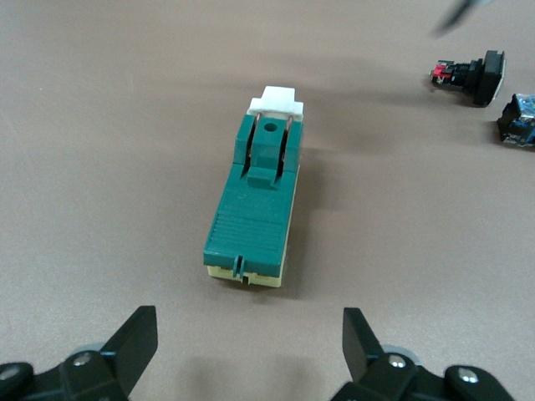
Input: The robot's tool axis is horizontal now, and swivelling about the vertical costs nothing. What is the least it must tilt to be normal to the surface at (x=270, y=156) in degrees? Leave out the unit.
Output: 25
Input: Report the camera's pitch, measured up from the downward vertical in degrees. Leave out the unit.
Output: 39
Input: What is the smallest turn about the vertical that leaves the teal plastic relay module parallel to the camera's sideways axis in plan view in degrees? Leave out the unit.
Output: 80
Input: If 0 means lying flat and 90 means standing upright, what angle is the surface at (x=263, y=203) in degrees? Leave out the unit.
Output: 1
